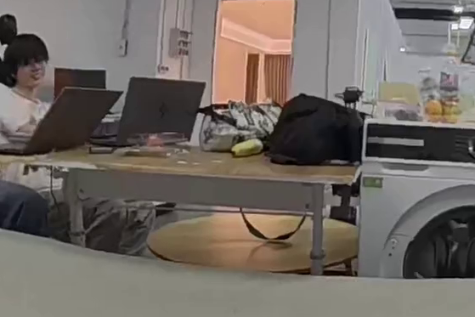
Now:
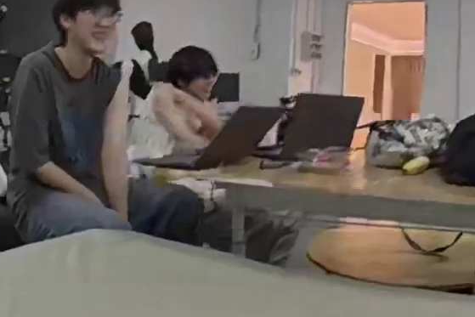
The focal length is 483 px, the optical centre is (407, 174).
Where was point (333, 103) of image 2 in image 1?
[170, 87]
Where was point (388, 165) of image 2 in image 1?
[221, 149]
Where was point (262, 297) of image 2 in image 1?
[73, 279]
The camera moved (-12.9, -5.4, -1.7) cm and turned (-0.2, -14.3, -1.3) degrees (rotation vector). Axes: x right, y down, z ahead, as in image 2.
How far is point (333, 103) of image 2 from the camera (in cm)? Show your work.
Match in image 1: (170, 87)
Lens distortion: too large to triangulate
Depth by eye ~ 152.6 cm
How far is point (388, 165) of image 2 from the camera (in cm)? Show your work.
Match in image 1: (221, 149)
Lens distortion: too large to triangulate
Depth by eye ~ 138.6 cm
